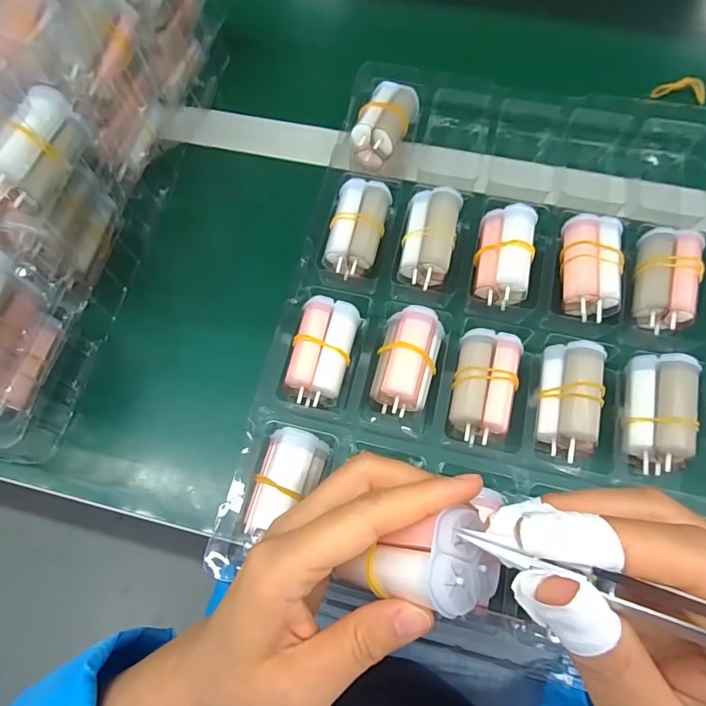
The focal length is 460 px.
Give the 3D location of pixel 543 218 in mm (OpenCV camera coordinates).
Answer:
(132, -92, 343)

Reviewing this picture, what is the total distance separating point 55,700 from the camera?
191mm

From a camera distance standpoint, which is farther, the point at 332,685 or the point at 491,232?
the point at 491,232

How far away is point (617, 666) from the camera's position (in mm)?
122

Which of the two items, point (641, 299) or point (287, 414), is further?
point (641, 299)

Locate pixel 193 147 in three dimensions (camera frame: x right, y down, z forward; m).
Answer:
(-0.135, -0.169, 0.393)

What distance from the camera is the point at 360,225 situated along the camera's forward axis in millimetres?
325

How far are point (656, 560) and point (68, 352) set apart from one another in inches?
12.96

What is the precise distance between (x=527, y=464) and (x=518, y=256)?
0.439 feet

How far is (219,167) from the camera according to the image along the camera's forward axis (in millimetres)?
413

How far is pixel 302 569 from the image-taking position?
0.15 meters

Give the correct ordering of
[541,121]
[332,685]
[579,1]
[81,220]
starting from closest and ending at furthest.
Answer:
[332,685] → [81,220] → [541,121] → [579,1]

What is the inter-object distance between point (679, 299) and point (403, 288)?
16.9 cm

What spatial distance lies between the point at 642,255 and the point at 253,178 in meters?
0.32

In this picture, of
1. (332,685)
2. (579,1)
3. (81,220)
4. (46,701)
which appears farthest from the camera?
(579,1)

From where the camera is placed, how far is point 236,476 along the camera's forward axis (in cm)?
27.4

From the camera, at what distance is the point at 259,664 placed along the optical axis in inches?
5.87

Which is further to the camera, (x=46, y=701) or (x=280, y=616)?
(x=46, y=701)

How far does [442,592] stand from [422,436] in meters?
0.15

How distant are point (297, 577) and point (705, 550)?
118mm

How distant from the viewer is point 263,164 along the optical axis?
1.450 ft

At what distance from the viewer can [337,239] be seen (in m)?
0.32

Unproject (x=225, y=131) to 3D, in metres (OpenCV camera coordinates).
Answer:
(-0.113, -0.189, 0.414)
